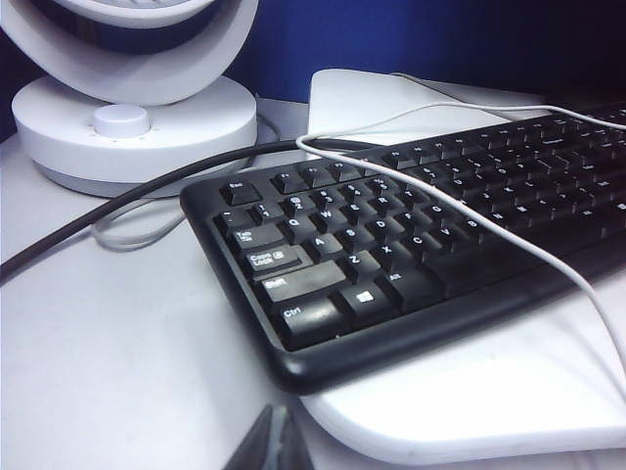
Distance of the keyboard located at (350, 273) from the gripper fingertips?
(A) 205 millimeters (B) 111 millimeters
(B) 111 millimeters
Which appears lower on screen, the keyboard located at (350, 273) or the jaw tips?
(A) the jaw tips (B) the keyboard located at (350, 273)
(A) the jaw tips
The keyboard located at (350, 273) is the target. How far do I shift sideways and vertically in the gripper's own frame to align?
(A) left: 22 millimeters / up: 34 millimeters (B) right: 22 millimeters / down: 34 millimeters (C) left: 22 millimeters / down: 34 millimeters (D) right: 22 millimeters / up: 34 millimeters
(B) right: 22 millimeters / down: 34 millimeters
